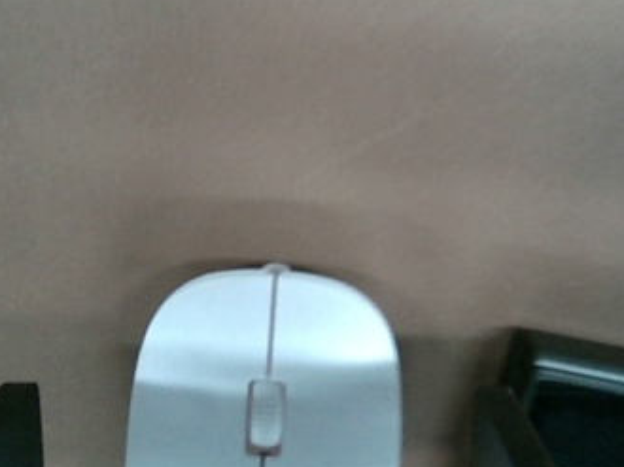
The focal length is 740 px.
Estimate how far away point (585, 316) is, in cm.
16.3
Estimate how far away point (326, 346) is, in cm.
14.5
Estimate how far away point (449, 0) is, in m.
0.15
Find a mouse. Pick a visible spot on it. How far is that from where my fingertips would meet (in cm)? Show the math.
Where the fingertips would meet: at (256, 428), depth ≈ 16.4 cm
Mouse: at (265, 407), depth ≈ 14.5 cm
Forward = object depth - fingertip depth = 14.5 - 16.4 = -1.9 cm
Right of the fingertips ≈ 0.3 cm
Down from the fingertips ≈ -1.2 cm
Total distance = √(forward² + right² + down²) = √((-1.9)² + 0.3² + (-1.2)²) = 2.3 cm
